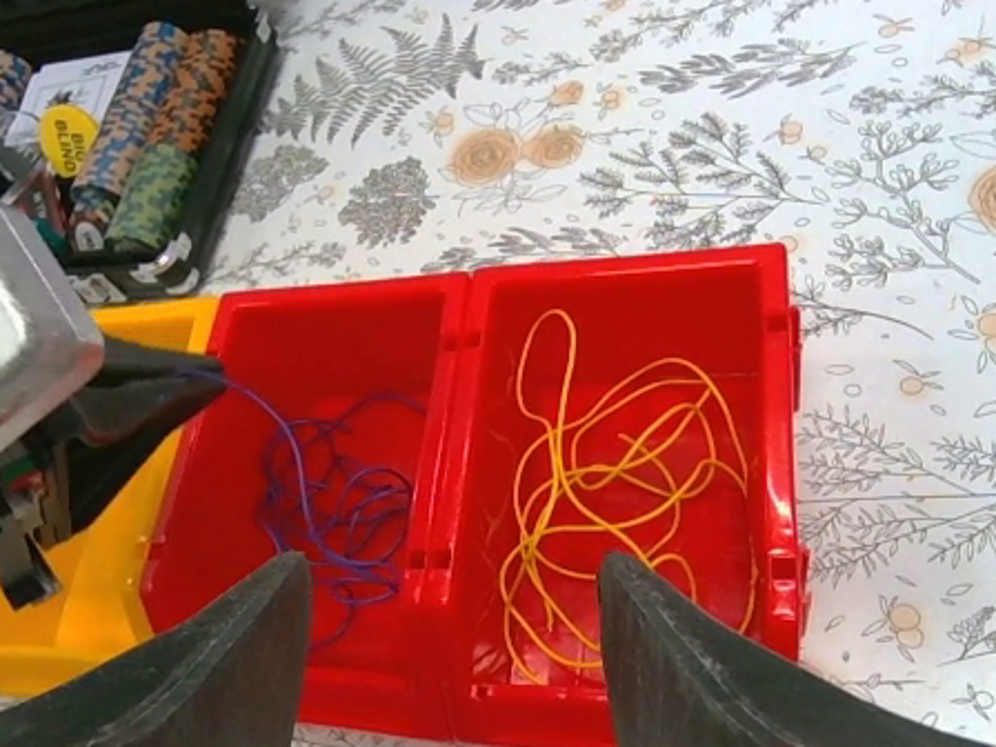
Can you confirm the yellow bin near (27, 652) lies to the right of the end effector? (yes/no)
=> No.
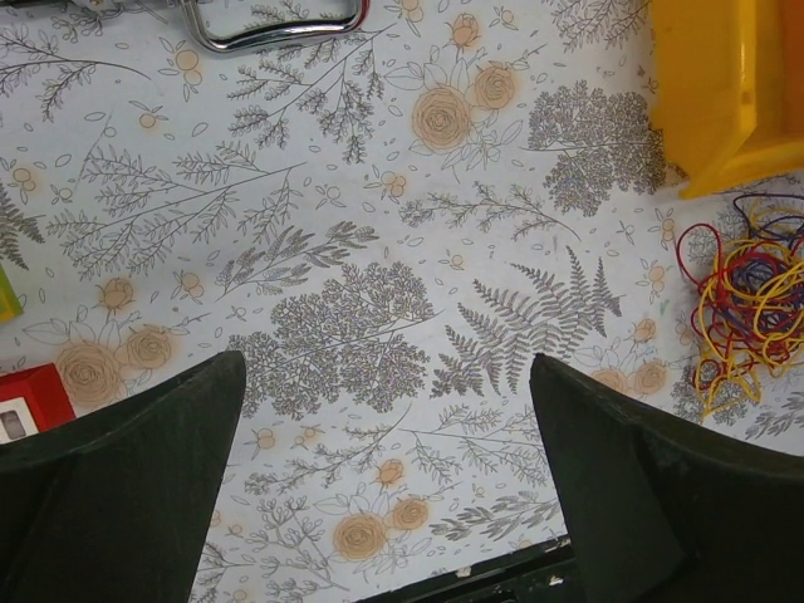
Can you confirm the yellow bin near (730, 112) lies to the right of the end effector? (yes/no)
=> Yes.
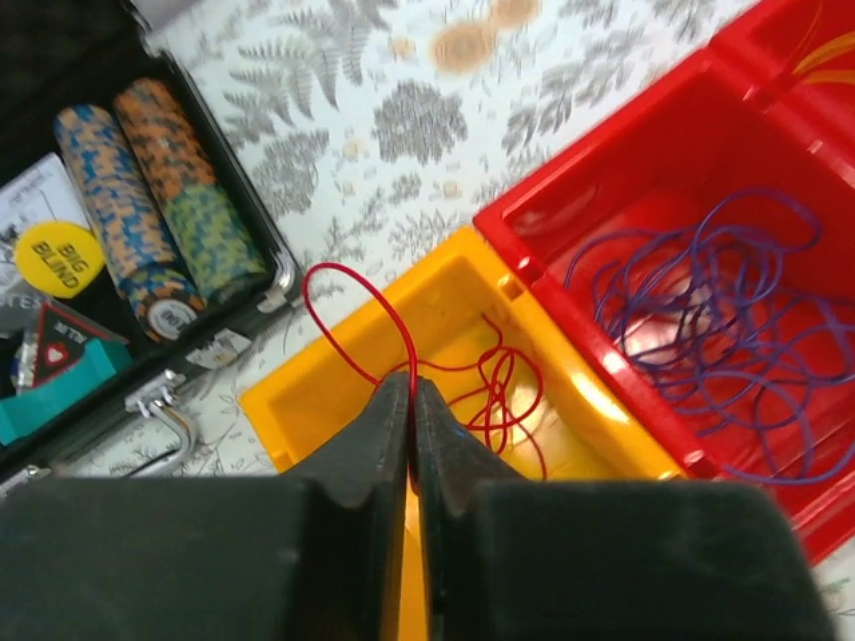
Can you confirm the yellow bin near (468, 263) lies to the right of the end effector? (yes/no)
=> Yes.
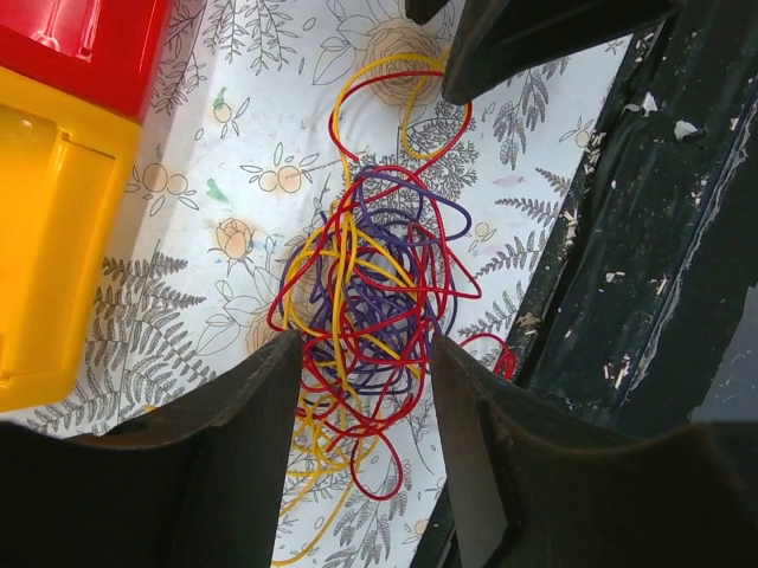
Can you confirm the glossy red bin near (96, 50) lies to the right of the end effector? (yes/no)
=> No.
